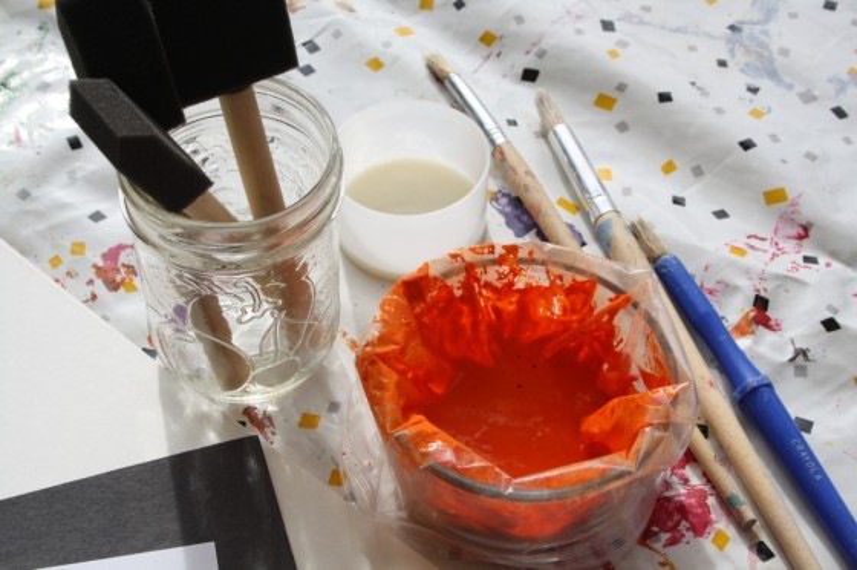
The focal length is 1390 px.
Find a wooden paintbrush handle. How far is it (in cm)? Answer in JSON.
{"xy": [253, 153], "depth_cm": 41.5}
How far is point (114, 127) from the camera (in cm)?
36.5
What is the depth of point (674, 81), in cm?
56.8
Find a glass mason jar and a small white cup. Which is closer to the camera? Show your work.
Glass mason jar: at (245, 262), depth ~ 42.9 cm
Small white cup: at (410, 143), depth ~ 52.4 cm
Depths: 42.9 < 52.4
Closer to the camera: glass mason jar
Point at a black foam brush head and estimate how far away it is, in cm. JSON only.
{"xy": [136, 144], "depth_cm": 36.7}
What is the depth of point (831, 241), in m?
0.526
